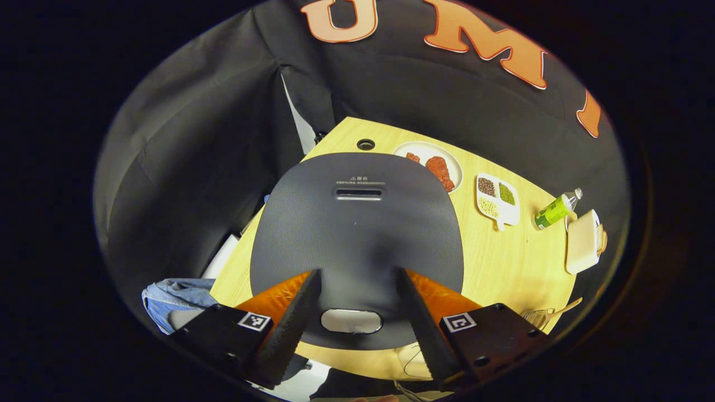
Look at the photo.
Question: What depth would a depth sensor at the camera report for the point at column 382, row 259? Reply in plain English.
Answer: The camera is separated from the point at column 382, row 259 by 15.2 centimeters.

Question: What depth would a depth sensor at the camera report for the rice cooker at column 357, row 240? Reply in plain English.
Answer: The camera is separated from the rice cooker at column 357, row 240 by 16.1 centimeters.

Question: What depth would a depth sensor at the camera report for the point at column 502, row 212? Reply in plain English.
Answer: The camera is separated from the point at column 502, row 212 by 36.2 centimeters.

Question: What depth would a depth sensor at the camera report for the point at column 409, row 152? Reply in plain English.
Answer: The camera is separated from the point at column 409, row 152 by 47.2 centimeters.

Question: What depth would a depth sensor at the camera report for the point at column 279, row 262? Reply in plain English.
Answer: The camera is separated from the point at column 279, row 262 by 15.1 centimeters.

